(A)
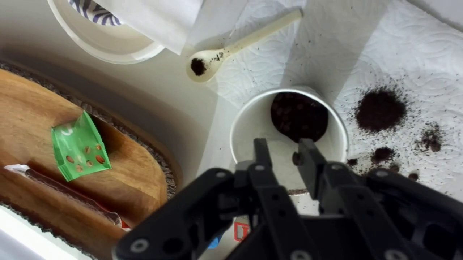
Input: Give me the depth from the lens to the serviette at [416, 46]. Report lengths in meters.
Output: ~0.249 metres.
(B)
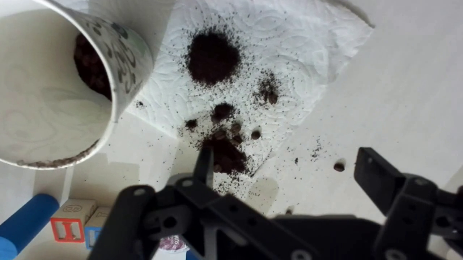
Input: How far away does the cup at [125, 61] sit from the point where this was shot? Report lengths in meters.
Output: ~0.141 metres.
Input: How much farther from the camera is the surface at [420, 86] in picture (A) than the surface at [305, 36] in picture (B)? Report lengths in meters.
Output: 0.035 metres.
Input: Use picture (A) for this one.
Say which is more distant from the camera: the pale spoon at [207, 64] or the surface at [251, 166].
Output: The pale spoon at [207, 64].
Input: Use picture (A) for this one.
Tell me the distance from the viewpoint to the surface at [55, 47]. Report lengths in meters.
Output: ~0.388 metres.
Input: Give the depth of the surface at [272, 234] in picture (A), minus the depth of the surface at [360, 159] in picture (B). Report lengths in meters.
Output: -0.077 metres.
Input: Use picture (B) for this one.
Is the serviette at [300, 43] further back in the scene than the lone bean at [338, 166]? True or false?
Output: False.
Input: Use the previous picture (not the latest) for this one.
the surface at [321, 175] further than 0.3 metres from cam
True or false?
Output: False.
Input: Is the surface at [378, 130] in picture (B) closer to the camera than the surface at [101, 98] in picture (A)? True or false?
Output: True.
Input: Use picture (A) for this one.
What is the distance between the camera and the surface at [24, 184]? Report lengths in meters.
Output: ~0.476 metres.
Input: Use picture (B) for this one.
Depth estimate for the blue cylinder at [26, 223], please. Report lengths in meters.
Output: ~0.245 metres.
